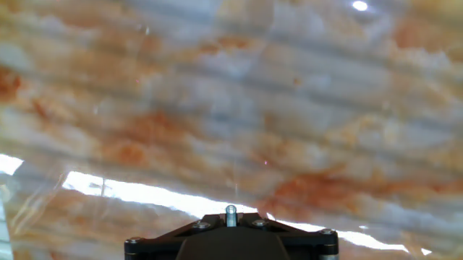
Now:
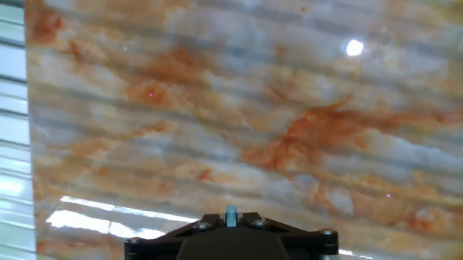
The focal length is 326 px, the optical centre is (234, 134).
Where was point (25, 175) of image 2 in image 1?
[1, 219]
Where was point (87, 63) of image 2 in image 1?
[54, 122]
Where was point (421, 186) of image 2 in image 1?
[409, 244]
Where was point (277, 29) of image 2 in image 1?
[266, 99]
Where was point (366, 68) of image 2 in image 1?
[362, 140]
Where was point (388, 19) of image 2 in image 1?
[391, 94]
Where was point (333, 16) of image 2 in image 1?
[330, 89]
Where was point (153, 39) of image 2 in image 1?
[126, 102]
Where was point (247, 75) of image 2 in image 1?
[232, 140]
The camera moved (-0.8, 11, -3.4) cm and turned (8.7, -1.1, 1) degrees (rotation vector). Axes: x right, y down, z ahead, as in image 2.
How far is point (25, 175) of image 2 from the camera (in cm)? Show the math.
In image 1: (1, 219)
Lens distortion: small
With the camera's turn undone = (1, 219) rotated by (-8.7, 1.1, -1) degrees = (0, 277)
Parallax in y = 277 - 175 = 102 px
Pixels from centre = 277 - 134 = 143 px
Depth = (focal length * move down - pixels from centre * move ahead) / parallax = (326 * 11 - 143 * (-3.4)) / 102 = (3586 - (-486.2)) / 102 = 4072.2 / 102 = 39.9 cm
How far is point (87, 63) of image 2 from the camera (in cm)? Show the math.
In image 1: (54, 122)
Lens distortion: small
With the camera's turn undone = (54, 122) rotated by (-8.7, 1.1, -1) degrees = (61, 175)
Parallax in y = 175 - 63 = 112 px
Pixels from centre = 175 - 134 = 41 px
Depth = (focal length * move down - pixels from centre * move ahead) / parallax = (326 * 11 - 41 * (-3.4)) / 112 = (3586 - (-139.4)) / 112 = 3725.4 / 112 = 33.3 cm
